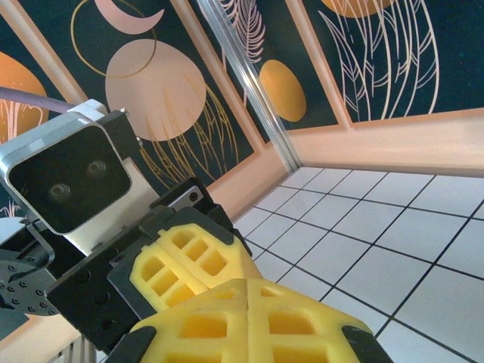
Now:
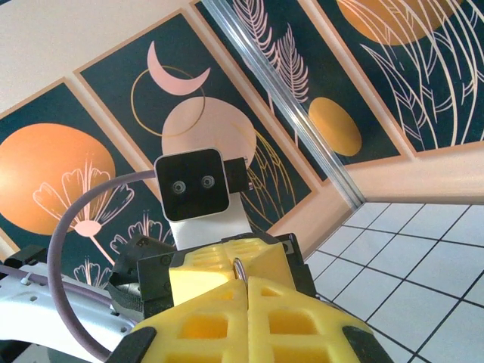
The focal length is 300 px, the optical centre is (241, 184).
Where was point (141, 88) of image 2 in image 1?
[84, 17]
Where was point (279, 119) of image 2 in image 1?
[230, 77]
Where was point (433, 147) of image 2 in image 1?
[366, 119]
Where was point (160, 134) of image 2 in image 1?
[104, 73]
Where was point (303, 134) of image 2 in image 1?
[252, 95]
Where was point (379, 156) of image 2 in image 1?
[319, 124]
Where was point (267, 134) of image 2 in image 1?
[217, 90]
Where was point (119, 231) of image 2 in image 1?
hidden
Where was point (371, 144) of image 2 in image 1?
[314, 112]
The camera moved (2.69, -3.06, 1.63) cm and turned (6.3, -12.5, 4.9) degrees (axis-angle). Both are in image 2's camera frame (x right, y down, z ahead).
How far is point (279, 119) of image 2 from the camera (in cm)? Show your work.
Match in image 1: (230, 77)
Lens distortion: small
Corrected for the turn = (230, 77) rotated by (-6.3, 12.5, -4.9) degrees = (288, 110)
Disparity in x = 288 - 279 = 9 px, too small to triangulate
Estimated depth ≈ 85.2 cm
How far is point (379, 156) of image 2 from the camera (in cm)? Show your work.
Match in image 1: (319, 124)
Lens distortion: small
Corrected for the turn = (319, 124) rotated by (-6.3, 12.5, -4.9) degrees = (388, 144)
Disparity in y = 144 - 156 = -12 px
Pixels from centre = 144 - 184 = -40 px
Depth = (focal length * move down - pixels from centre * move ahead) / disparity = (300 * (-3.06) - (-40) * 1.63) / (-12) = (-918 - (-65.2)) / (-12) = -852.8 / (-12) = 71.1 cm
